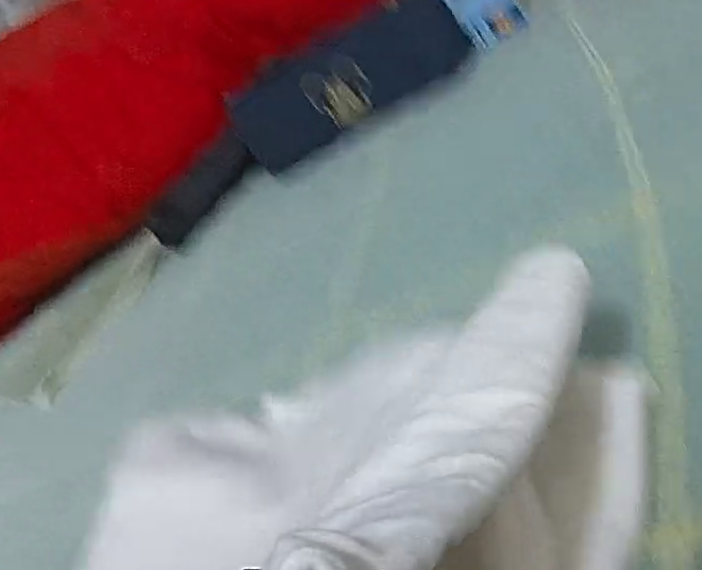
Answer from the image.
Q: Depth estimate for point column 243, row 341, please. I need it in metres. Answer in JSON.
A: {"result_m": 0.439}
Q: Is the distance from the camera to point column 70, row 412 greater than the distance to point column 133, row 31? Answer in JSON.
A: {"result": false}
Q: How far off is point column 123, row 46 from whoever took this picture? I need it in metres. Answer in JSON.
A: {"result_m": 0.835}
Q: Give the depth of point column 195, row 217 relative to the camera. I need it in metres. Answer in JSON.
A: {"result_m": 0.674}
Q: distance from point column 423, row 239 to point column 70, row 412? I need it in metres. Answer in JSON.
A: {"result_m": 0.307}
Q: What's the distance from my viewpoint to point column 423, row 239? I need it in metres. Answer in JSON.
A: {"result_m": 0.395}
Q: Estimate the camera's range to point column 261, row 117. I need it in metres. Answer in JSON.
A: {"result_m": 0.625}
